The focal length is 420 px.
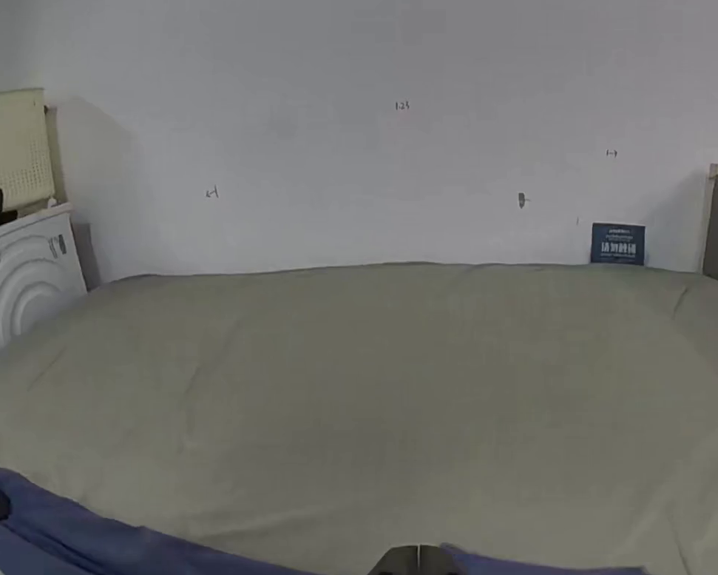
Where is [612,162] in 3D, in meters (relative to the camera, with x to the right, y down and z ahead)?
(0.721, -0.400, 1.062)

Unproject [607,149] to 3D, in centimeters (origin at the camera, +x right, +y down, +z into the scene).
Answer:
(69.9, -43.4, 105.4)

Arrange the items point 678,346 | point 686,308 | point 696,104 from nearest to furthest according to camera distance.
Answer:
1. point 678,346
2. point 686,308
3. point 696,104

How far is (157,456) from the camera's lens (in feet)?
1.512

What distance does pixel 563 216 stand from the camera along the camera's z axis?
3.756 ft

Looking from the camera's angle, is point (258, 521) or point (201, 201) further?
point (201, 201)

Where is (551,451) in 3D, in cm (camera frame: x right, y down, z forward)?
(20.8, 17.4, 39.6)

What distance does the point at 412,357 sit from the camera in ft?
2.102

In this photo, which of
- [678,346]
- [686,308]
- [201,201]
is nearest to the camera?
[678,346]

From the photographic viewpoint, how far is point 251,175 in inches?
51.80

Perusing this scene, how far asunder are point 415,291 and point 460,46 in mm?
730

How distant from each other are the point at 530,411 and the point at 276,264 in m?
1.062

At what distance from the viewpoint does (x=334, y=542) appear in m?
0.323

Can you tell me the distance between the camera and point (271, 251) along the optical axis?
1376 millimetres

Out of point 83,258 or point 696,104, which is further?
point 83,258

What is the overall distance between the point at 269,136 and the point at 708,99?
1.354 metres

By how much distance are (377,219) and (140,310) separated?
0.719 meters

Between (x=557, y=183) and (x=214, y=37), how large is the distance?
45.76 inches

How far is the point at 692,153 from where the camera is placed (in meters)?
0.978

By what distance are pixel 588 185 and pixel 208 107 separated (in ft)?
3.928

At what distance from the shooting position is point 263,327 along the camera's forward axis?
823 mm

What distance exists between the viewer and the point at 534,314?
30.07 inches
